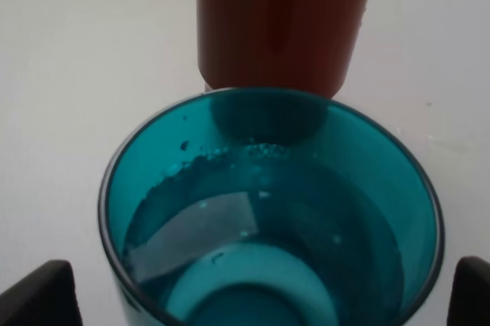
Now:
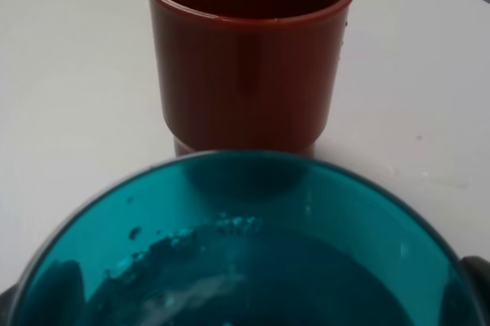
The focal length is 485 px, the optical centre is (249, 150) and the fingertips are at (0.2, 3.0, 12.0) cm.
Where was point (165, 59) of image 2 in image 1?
[204, 11]
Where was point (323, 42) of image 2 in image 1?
[347, 7]
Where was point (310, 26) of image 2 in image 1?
out of view
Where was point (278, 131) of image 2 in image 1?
[300, 84]
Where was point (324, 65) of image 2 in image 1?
[346, 28]
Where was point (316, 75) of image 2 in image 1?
[338, 36]
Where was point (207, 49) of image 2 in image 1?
[241, 5]
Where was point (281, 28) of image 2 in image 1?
out of view
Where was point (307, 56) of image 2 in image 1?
[332, 19]
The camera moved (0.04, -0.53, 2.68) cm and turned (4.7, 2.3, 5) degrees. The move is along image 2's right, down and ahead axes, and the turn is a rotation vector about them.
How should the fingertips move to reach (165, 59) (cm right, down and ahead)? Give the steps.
Match in image 1: (204, 11)
Lens distortion: small, but the parallax is too slight for a reliable depth
Estimated depth ≈ 19.3 cm
Right of the camera = (x - centre x) × depth / focal length = (165 - 249) × 19.3 / 485 = -3.3 cm
Down from the camera = (y - centre y) × depth / focal length = (59 - 150) × 19.3 / 485 = -3.6 cm
Offset = (right, down, depth) - fingertips = (-3.3, -3.6, 19.3) - (0.2, 3.0, 12.0) = (-3.5, -6.6, 7.3) cm
If I closed now, would that point be between the fingertips? no
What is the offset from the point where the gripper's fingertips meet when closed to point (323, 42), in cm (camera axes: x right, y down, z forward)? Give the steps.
Match in image 1: (347, 7)
Lens distortion: small
Without the rotation = (347, 7) rotated by (-4.7, -2.3, -5) degrees = (314, 43)
Disparity in x = 314 - 323 = -9 px, too small to triangulate
Estimated depth ≈ 18.0 cm
Right of the camera = (x - centre x) × depth / focal length = (323 - 249) × 18.0 / 485 = 2.7 cm
Down from the camera = (y - centre y) × depth / focal length = (42 - 150) × 18.0 / 485 = -4.0 cm
Offset = (right, down, depth) - fingertips = (2.7, -4.0, 18.0) - (0.2, 3.0, 12.0) = (2.5, -7.0, 6.0) cm
If I closed now, would that point be between the fingertips? no
